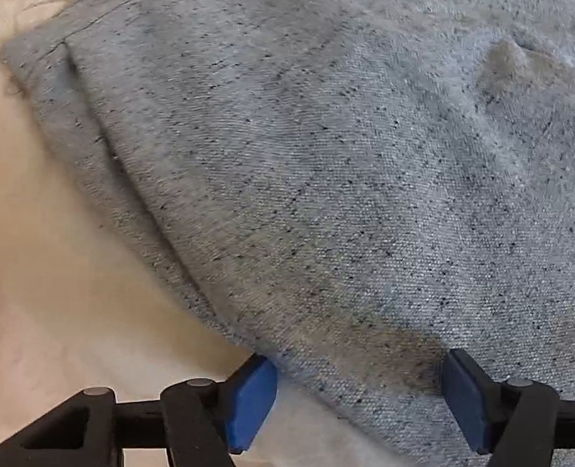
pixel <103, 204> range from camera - 7 inches
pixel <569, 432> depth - 3 inches
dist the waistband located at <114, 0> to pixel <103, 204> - 5 inches
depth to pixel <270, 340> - 6 inches
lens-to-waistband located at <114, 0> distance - 8 inches
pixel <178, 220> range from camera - 6 inches
